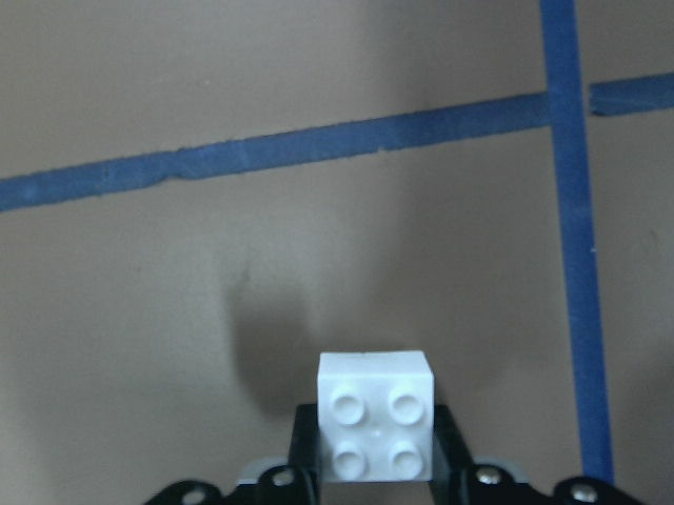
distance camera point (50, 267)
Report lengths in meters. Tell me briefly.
Point (50, 267) has a depth from the camera of 0.16 m.
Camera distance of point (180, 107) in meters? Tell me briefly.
Seen from the camera, point (180, 107) lies at a depth of 0.16 m.
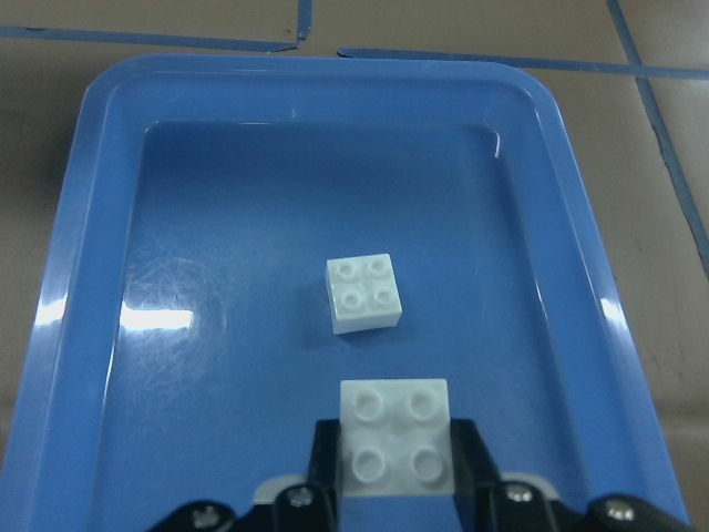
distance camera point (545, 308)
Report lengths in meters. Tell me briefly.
Point (545, 308) has a depth from the camera of 0.27 m.
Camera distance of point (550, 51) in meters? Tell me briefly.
Seen from the camera, point (550, 51) lies at a depth of 0.37 m.
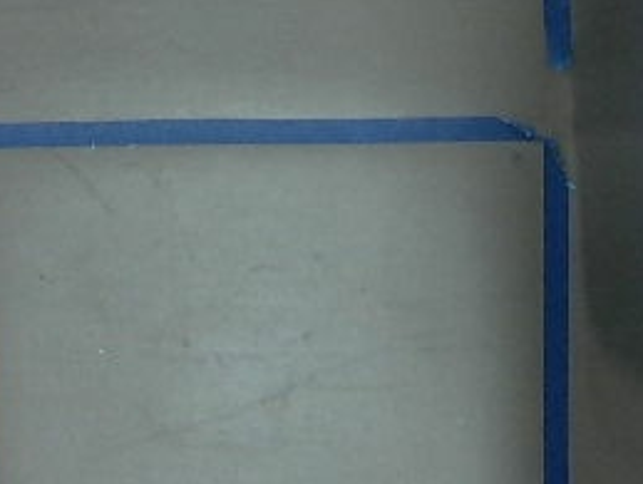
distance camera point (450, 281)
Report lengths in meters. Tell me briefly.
Point (450, 281) has a depth from the camera of 0.45 m.
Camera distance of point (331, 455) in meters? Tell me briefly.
Seen from the camera, point (331, 455) lies at a depth of 0.47 m.
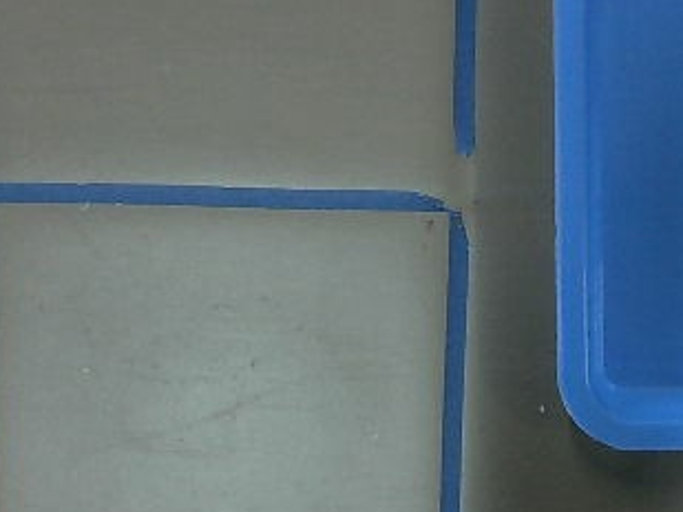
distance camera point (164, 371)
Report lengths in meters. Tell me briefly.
Point (164, 371) has a depth from the camera of 0.52 m.
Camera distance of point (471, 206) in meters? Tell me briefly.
Seen from the camera, point (471, 206) lies at a depth of 0.50 m.
